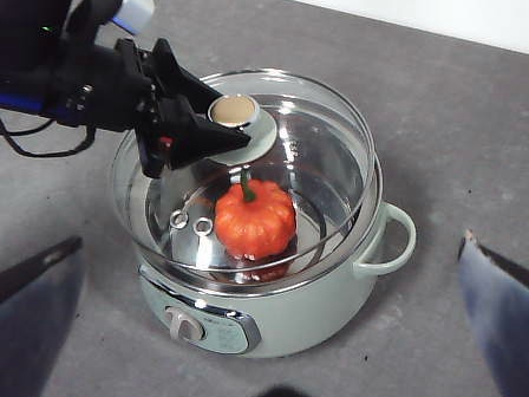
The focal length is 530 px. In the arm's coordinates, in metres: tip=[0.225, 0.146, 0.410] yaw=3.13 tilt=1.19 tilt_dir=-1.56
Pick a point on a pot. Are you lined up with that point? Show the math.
Pot: at (289, 321)
Where the gripper would land if it went straight down: below the picture
Gap right in the picture ≈ 0.003 m
Gap up in the picture ≈ 0.147 m
Picture right, in the arm's axes = (cos(yaw), sin(yaw)) = (cos(3.13), sin(3.13)) = (-1.000, 0.012)
Picture up, in the arm's axes = (-sin(yaw), cos(yaw)) = (-0.012, -1.000)
Move = gap right * picture right + gap up * picture up = 0.003 * (-1.000, 0.012) + 0.147 * (-0.012, -1.000) = (-0.005, -0.147) m
New position = tip + move = (0.225, 0.146) + (-0.005, -0.147) = (0.220, -0.001) m
Distance to move = sqrt((-0.005)^2 + (-0.147)^2) = 0.147 m
Lined up (within 0.02 m)? 0.147 >= 0.02, so no
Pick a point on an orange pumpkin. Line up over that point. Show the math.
Orange pumpkin: at (254, 217)
Where the gripper would land if it went straight down: below the picture
Gap right in the picture ≈ -0.029 m
Gap up in the picture ≈ 0.245 m
Picture right, in the arm's axes = (cos(yaw), sin(yaw)) = (cos(3.13), sin(3.13)) = (-1.000, 0.012)
Picture up, in the arm's axes = (-sin(yaw), cos(yaw)) = (-0.012, -1.000)
Move = gap right * picture right + gap up * picture up = -0.029 * (-1.000, 0.012) + 0.245 * (-0.012, -1.000) = (0.026, -0.245) m
New position = tip + move = (0.225, 0.146) + (0.026, -0.245) = (0.251, -0.099) m
Distance to move = sqrt(0.026^2 + (-0.245)^2) = 0.246 m
Lined up before the move (within 0.02 m)? 0.246 >= 0.02, so no
